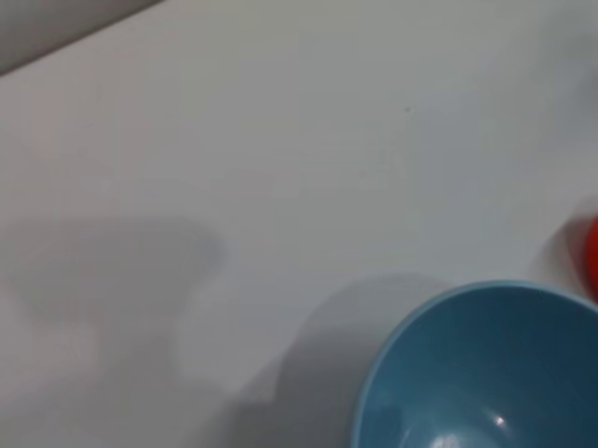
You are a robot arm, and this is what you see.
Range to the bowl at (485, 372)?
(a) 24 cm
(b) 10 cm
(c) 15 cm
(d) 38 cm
a
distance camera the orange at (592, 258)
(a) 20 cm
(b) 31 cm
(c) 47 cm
b
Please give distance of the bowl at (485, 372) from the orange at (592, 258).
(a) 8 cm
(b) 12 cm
b
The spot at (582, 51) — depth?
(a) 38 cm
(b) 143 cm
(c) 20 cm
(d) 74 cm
a
